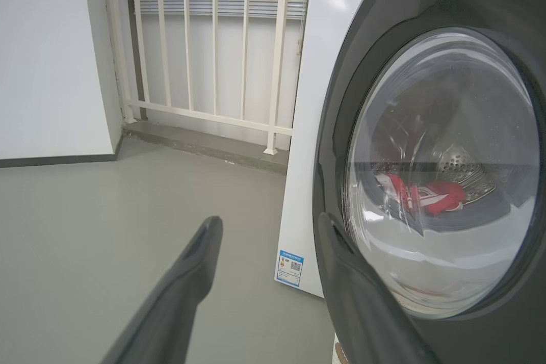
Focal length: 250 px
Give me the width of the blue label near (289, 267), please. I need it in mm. My estimate is 59mm.
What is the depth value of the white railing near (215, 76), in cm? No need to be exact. The white railing near (215, 76) sits about 113cm away.
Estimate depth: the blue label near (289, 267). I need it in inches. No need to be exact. Approximately 23in.
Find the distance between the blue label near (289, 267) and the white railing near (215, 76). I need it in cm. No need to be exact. About 91cm apart.
